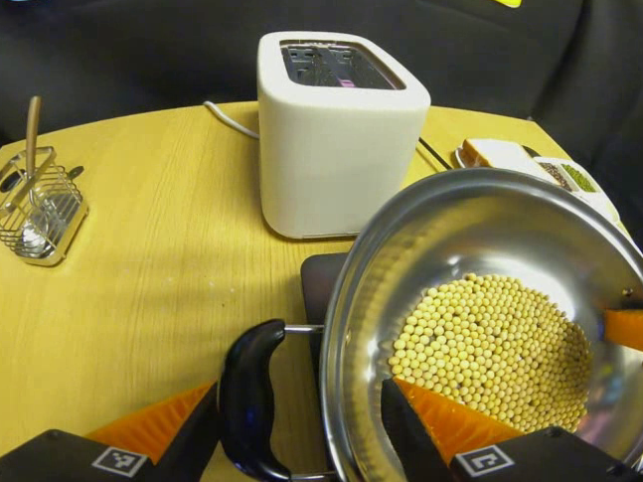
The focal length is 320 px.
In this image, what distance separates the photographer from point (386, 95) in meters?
0.18

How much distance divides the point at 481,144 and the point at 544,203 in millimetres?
202

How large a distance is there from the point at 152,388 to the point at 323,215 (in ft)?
0.71

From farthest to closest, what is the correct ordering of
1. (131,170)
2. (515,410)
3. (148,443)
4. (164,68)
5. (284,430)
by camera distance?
(164,68) → (131,170) → (284,430) → (515,410) → (148,443)

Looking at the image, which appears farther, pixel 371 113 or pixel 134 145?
pixel 134 145

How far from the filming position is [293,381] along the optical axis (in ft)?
0.72

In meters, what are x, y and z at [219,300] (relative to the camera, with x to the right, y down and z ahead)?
(-0.087, 0.058, 0.256)

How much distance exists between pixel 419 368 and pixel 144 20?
0.64m

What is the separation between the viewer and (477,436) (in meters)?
0.08

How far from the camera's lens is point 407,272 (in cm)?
20.4

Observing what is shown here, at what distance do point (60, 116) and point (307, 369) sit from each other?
0.67 meters

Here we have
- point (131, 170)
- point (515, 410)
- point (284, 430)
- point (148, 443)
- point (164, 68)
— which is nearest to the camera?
point (148, 443)

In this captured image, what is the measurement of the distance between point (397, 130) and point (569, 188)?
1.139 ft

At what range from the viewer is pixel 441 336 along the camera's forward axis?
19.6 cm

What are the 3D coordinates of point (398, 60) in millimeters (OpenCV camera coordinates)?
(161, -413, 533)

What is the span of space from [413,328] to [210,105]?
0.47 meters

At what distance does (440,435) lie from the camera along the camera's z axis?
86 mm

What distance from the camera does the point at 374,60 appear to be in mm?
248

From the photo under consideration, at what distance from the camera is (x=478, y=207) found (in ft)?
0.65

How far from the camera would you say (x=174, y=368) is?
0.21 m

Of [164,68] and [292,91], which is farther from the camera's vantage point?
[164,68]

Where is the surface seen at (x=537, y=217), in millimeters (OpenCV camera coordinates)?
(165, -21, 203)
